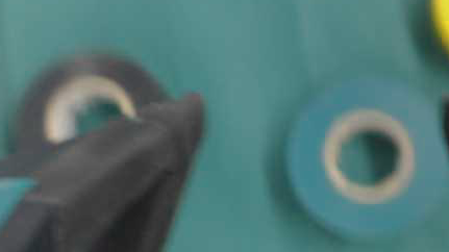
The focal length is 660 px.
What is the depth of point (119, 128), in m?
0.130
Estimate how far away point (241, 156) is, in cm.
30.9
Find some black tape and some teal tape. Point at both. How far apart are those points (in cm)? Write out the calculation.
Black tape: pixel (133, 79), depth ≈ 29.8 cm
Teal tape: pixel (379, 103), depth ≈ 29.9 cm
Gap across the image ≈ 11.1 cm
Depth gap = 29.9 - 29.8 = 0.1 cm
Distance = √(gap across the image² + depth gap²) = √(11.1² + 0.1²) = 11.1 cm
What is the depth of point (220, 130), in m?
0.311
